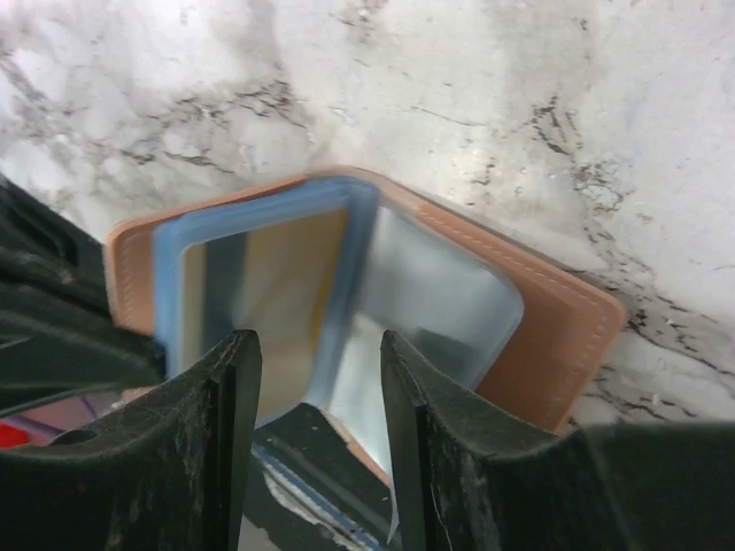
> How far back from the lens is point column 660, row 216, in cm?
11.0cm
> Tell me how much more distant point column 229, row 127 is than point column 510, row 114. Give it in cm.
6.4cm
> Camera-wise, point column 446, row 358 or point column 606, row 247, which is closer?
point column 606, row 247
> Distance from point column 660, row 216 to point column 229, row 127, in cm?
14.5cm
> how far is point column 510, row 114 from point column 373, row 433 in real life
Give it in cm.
11.4cm
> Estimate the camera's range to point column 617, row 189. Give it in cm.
11.4cm
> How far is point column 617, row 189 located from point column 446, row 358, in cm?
6.4cm
